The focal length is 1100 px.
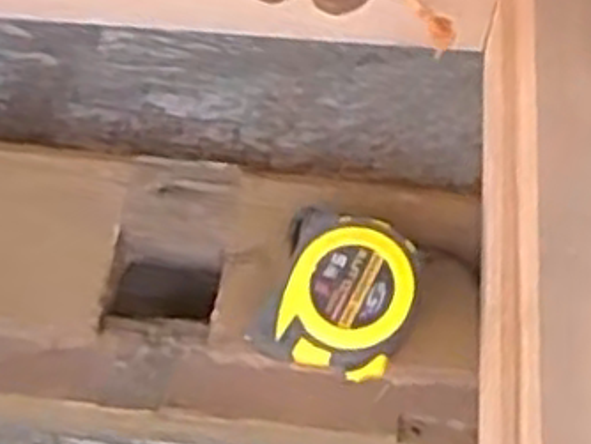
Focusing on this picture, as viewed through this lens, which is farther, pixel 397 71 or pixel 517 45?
pixel 397 71

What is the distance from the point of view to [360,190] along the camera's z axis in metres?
0.543

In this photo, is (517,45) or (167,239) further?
(167,239)

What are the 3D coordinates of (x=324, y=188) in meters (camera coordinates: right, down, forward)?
(0.014, -0.017, 0.543)

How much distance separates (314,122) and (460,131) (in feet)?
0.275

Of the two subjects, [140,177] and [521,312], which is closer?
[521,312]

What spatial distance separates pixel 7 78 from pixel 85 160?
0.407 ft

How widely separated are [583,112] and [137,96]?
0.922ft

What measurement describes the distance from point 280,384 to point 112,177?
0.423ft

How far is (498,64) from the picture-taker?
50.4 centimetres

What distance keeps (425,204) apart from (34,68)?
250 millimetres

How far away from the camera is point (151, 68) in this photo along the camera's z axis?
63.8cm

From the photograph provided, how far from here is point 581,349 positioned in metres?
0.406

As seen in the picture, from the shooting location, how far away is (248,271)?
1.728ft

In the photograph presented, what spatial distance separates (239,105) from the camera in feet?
2.071

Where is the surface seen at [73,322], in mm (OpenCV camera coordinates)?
(-101, 45, 526)

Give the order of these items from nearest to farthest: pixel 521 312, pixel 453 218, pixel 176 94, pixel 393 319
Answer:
pixel 521 312
pixel 393 319
pixel 453 218
pixel 176 94

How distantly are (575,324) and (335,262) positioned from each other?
4.67 inches

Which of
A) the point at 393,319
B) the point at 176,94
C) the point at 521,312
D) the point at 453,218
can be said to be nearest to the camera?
the point at 521,312

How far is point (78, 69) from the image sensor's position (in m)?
0.638

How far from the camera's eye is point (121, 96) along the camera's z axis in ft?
2.070

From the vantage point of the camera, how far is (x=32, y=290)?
0.532m

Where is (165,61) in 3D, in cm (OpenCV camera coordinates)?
(-7.4, -9.3, 63.9)
